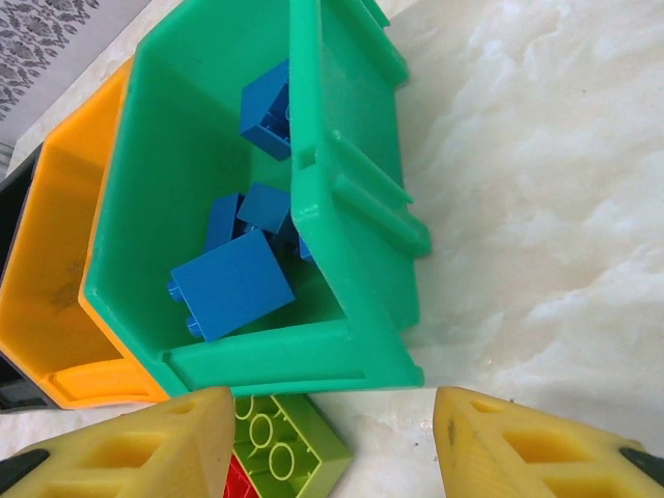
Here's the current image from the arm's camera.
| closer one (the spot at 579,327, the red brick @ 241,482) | spot at 579,327 |
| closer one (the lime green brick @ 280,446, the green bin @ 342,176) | green bin |
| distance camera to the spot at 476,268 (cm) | 15.3 |
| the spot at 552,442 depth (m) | 0.070 |
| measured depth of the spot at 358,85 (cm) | 16.1 |
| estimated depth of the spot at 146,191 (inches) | 7.5 |
